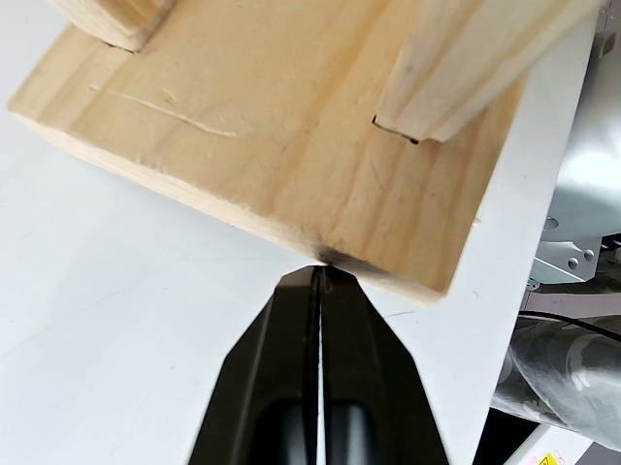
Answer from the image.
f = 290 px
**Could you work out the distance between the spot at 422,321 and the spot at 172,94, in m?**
Close to 0.116 m.

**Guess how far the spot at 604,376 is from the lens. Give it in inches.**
It's about 9.0 in away.

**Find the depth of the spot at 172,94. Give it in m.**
It's roughly 0.080 m from the lens.

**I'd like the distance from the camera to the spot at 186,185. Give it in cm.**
I'd estimate 7.9 cm.

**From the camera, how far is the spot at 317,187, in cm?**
About 7.4 cm from the camera.

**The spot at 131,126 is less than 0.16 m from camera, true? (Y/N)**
Y.

